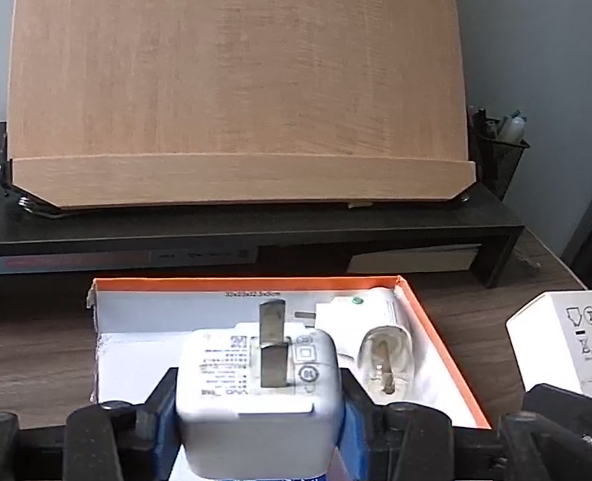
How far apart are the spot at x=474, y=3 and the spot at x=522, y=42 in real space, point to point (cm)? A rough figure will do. Just about 10 centimeters.
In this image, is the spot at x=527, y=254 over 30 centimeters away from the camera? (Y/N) Y
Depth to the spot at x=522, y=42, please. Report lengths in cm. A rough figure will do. Roughly 61 centimeters.
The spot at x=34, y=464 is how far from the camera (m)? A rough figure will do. Approximately 0.09 meters.
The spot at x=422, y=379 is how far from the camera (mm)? Estimated at 359 millimeters.
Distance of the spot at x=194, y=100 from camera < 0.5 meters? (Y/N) Y
